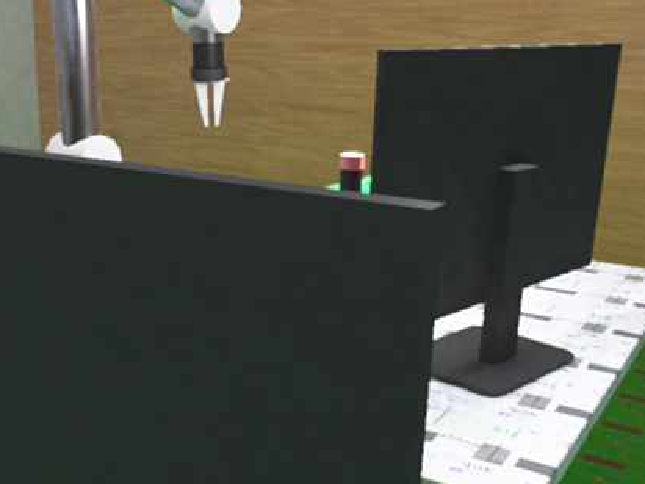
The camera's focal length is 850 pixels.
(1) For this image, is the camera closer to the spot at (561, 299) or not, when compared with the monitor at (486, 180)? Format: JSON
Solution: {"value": false}
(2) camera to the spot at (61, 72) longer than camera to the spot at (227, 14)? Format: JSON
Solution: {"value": false}
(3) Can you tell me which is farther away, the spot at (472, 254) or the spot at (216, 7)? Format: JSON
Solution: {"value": "spot at (216, 7)"}
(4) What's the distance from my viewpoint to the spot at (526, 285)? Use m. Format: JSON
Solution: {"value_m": 1.27}
